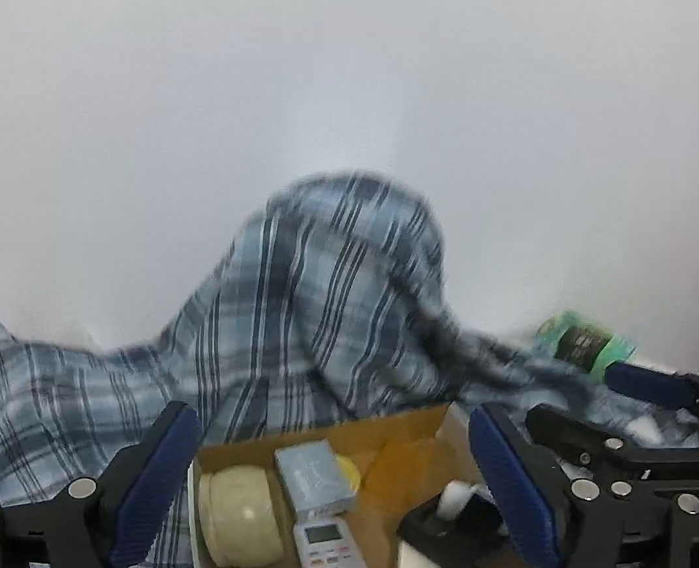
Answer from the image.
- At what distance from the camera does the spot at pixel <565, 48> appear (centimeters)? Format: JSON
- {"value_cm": 41.9}
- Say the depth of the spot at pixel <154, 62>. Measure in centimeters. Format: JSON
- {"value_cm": 31.0}
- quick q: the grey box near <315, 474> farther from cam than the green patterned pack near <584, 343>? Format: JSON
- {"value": false}
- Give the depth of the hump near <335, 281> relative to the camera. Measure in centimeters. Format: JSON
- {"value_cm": 29.2}
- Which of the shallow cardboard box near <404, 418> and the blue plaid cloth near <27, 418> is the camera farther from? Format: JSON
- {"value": "shallow cardboard box"}
